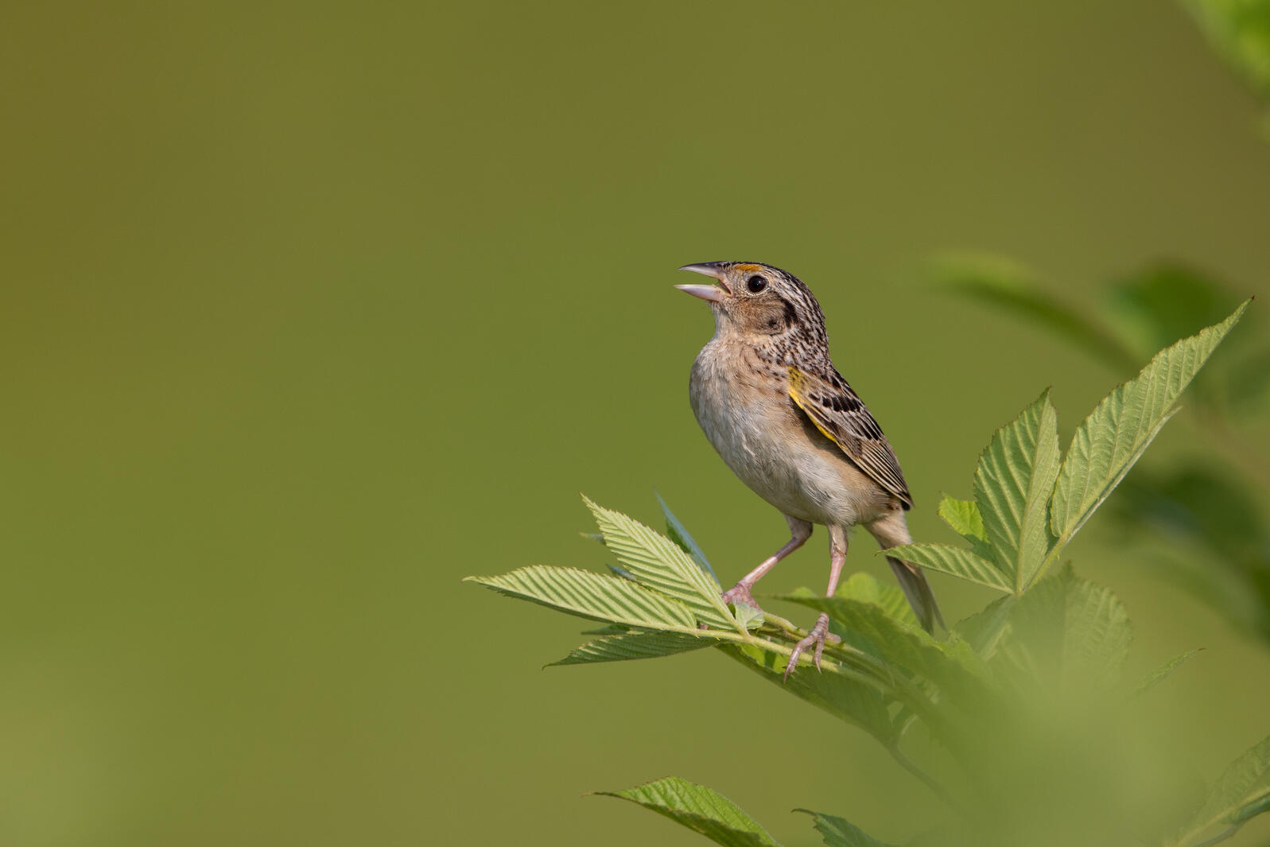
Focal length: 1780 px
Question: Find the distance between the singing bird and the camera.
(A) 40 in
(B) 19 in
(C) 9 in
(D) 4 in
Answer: (B)

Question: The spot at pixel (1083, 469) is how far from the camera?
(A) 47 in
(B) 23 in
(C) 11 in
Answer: (C)

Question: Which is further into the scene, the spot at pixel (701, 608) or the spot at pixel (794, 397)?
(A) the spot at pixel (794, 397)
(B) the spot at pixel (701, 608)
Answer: (A)

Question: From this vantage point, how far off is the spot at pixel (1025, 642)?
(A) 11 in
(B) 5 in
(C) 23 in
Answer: (A)

